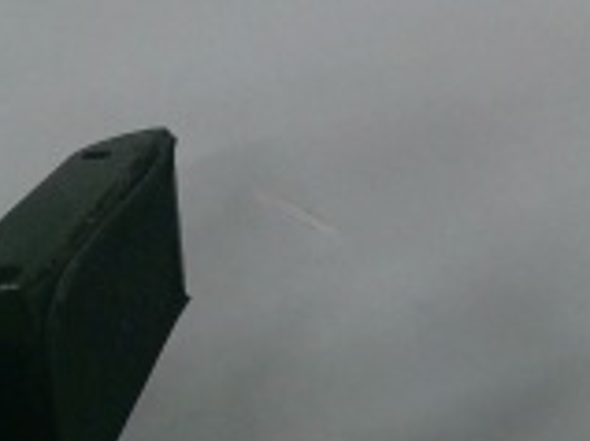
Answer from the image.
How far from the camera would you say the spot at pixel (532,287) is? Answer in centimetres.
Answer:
The camera sees the spot at pixel (532,287) at a depth of 12.9 centimetres.
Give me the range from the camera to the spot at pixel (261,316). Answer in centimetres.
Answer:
From where the picture was taken, the spot at pixel (261,316) is about 12.9 centimetres away.
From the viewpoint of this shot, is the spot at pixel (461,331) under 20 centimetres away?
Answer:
yes
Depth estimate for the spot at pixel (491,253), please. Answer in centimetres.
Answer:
Looking through the camera, the spot at pixel (491,253) is about 13.2 centimetres away.
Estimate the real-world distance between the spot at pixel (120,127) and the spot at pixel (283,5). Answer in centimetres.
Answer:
The vector from the spot at pixel (120,127) to the spot at pixel (283,5) has a length of 3.8 centimetres.
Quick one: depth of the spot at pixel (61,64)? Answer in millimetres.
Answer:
Relative to the camera, the spot at pixel (61,64) sits at a depth of 146 millimetres.
